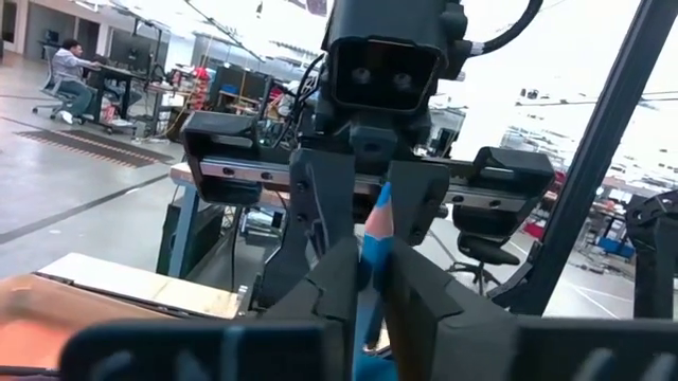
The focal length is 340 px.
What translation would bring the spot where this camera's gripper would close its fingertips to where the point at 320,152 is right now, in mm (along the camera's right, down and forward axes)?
(-20, -38, 52)

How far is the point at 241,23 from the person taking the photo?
14.798 feet

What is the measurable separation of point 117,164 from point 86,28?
7.752ft

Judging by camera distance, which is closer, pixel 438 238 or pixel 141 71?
pixel 438 238

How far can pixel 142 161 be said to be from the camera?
4.379m

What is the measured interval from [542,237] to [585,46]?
4615 millimetres

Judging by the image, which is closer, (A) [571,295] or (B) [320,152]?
(B) [320,152]

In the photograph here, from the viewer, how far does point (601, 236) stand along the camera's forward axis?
16.189ft

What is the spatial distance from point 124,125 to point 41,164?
1.808 metres

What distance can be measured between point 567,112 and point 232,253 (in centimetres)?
411.9

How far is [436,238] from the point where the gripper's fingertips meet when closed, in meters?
4.239

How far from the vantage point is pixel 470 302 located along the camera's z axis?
0.065 metres

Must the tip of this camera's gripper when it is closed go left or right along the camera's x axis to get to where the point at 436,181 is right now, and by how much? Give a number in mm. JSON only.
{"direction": "right", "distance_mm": 35}

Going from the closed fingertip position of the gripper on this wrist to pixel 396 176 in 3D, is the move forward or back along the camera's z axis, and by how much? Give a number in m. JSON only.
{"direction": "forward", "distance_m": 0.055}

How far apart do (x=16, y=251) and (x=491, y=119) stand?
4.668 metres

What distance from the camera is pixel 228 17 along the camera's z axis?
4514mm

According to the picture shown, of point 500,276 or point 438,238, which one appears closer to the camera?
point 500,276

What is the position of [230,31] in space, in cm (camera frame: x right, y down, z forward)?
(-147.8, -216.6, 454.5)

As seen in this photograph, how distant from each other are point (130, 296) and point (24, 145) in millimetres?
4466

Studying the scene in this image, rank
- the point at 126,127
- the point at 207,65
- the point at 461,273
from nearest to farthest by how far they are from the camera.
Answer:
1. the point at 461,273
2. the point at 207,65
3. the point at 126,127

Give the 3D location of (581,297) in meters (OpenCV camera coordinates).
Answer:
(2.456, 1.070, 3.479)

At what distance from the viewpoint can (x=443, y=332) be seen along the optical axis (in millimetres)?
61

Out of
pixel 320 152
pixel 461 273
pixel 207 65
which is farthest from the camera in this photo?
pixel 207 65

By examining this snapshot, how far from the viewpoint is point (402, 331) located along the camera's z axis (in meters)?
0.084

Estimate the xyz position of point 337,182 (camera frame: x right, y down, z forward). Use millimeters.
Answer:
(-2, -5, 160)

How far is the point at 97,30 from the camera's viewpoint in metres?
4.748

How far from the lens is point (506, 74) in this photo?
4.219 m
